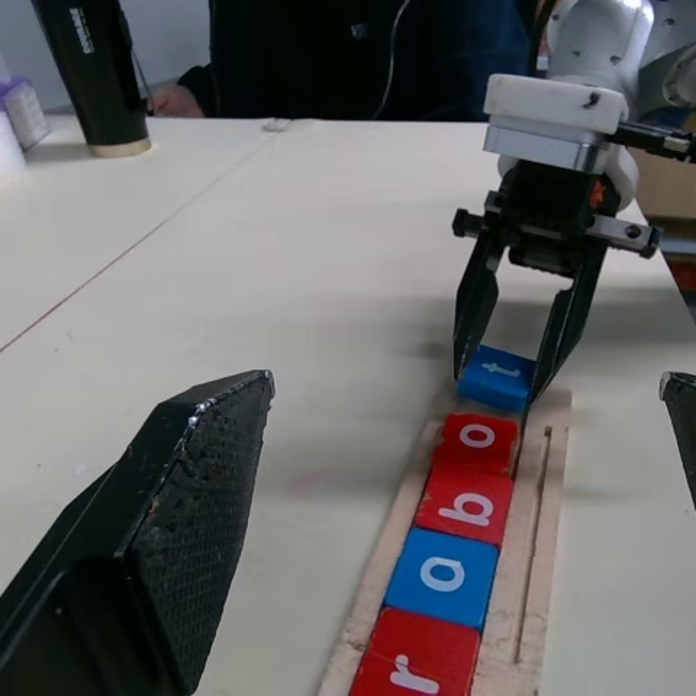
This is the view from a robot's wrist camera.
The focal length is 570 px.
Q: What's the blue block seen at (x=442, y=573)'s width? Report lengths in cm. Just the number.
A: 3.2
